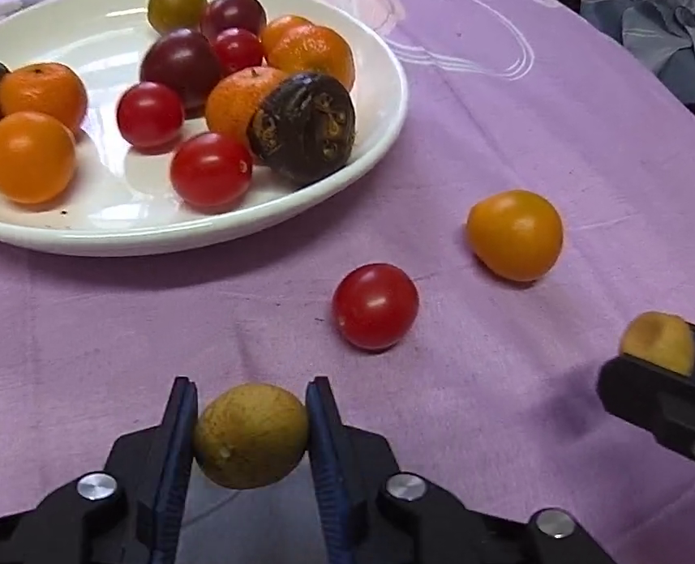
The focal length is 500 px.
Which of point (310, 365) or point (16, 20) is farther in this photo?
point (16, 20)

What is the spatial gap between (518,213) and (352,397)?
98 millimetres

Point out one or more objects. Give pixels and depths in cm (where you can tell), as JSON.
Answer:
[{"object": "yellow-green fruit", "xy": [250, 436], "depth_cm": 10.4}, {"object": "loose orange fruit", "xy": [516, 234], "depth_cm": 19.1}, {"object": "white plate", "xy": [62, 227]}, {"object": "loose red tomato", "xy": [375, 304], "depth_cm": 16.5}]

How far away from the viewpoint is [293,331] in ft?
0.571

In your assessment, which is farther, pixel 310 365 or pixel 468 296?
pixel 468 296

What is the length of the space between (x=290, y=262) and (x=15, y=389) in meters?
0.113

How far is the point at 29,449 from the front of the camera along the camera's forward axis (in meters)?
0.127

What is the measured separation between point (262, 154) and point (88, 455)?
0.123 meters

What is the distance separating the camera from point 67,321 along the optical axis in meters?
0.157

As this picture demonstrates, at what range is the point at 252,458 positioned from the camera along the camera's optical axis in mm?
104

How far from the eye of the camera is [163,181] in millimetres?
197

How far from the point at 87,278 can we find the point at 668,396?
7.68 inches

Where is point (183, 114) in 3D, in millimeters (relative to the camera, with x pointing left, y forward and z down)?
(78, 224, -82)

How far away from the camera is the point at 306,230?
0.204m

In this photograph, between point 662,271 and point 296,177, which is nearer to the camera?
point 296,177

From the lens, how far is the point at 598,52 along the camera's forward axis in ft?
1.262

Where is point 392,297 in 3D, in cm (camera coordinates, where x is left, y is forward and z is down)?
(-1.5, 16.7, 0.5)

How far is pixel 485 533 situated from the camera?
7.8 cm
